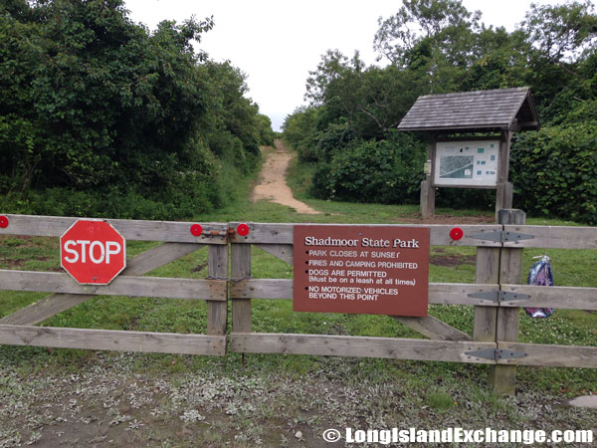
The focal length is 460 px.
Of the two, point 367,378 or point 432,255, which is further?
point 432,255

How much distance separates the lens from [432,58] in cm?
2700

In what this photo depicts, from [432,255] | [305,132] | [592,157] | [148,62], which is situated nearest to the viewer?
[432,255]

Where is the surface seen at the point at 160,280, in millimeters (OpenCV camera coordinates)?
(-1190, 486, 3992)

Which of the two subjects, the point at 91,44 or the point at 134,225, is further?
the point at 91,44

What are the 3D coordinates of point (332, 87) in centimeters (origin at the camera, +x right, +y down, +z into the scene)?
(187, -744, 2514)

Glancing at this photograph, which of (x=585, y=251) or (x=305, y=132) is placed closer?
(x=585, y=251)

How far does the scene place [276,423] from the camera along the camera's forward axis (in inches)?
130

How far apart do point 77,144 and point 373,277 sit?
959 cm

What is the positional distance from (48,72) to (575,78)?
23.0m

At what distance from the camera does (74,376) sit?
3.97 metres

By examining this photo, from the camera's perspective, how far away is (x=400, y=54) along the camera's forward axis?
3644 centimetres

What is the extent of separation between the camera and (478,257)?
3.69 m

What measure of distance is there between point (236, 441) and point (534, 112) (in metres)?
13.4

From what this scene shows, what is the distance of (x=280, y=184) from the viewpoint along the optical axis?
26406mm

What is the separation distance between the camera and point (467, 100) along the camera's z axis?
13.8 meters

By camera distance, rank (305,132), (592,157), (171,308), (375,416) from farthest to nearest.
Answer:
(305,132) > (592,157) > (171,308) > (375,416)

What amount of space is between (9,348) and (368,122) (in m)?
23.3

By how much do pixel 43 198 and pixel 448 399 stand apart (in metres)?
10.6

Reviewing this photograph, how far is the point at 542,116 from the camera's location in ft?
73.5

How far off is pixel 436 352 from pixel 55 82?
32.7ft

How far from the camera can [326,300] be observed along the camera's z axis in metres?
3.80

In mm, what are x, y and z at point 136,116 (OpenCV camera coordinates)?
(-3987, -2638, 11398)
